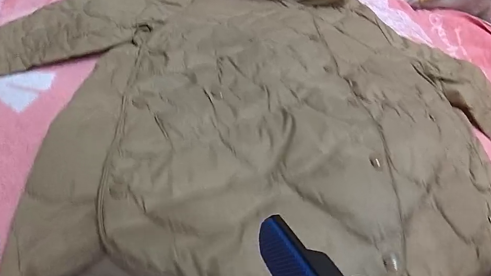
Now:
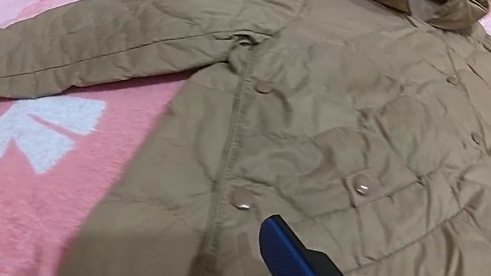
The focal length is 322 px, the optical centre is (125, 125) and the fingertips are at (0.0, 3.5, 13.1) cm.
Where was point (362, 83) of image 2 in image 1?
[224, 42]
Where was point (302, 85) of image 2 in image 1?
[179, 46]
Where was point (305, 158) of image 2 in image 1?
[177, 82]
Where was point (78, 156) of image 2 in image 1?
[42, 100]
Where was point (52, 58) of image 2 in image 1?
[18, 49]
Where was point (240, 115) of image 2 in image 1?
[137, 65]
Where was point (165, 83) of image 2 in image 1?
[93, 58]
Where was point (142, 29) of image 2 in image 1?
[77, 27]
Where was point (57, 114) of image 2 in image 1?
[25, 81]
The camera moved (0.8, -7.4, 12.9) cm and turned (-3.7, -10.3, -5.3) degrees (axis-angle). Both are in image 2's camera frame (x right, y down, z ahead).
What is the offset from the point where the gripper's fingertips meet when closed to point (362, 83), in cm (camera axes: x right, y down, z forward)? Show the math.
In image 1: (224, 42)
Lens distortion: too large to triangulate
Estimated depth: about 19.2 cm
Right of the camera: about 17.7 cm
Down from the camera: about -3.1 cm
Offset = (right, down, depth) - fingertips = (17.7, -3.1, 19.2) - (0.0, 3.5, 13.1) = (17.7, -6.6, 6.1) cm
Between the fingers? no
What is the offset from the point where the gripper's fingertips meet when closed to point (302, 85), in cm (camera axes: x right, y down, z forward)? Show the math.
In image 1: (179, 46)
Lens distortion: large, but it has little effect on this depth
Corrected for the turn = (179, 46) rotated by (3.7, 10.3, 5.3) degrees = (251, 27)
Shift in y = 27 - 85 = -58 px
Pixels from centre = 27 - 125 = -98 px
Depth = (focal length * move down - pixels from centre * move ahead) / shift = (322 * (-7.4) - (-98) * 12.9) / (-58) = (-2382.8 - (-1264.2)) / (-58) = -1118.6 / (-58) = 19.3 cm
Right of the camera: about 12.0 cm
Down from the camera: about -2.7 cm
Offset = (right, down, depth) - fingertips = (12.0, -2.7, 19.3) - (0.0, 3.5, 13.1) = (12.0, -6.2, 6.2) cm
Between the fingers? no
